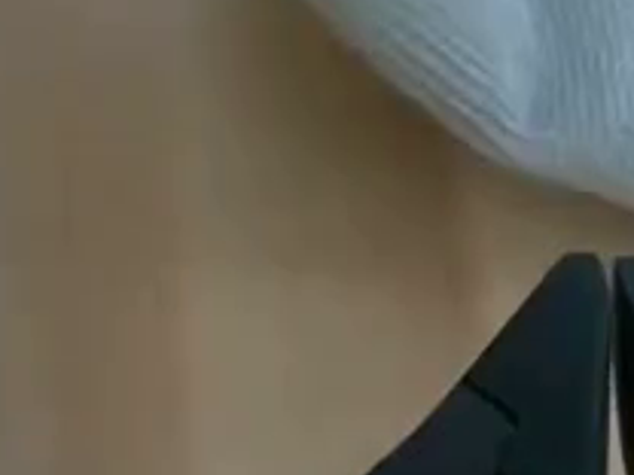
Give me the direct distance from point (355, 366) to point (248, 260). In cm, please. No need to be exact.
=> 2 cm
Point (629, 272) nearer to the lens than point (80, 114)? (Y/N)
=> Y
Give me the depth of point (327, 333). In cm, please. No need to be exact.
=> 15 cm
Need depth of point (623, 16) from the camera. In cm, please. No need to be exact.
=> 16 cm
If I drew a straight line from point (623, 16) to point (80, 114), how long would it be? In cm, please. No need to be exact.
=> 9 cm
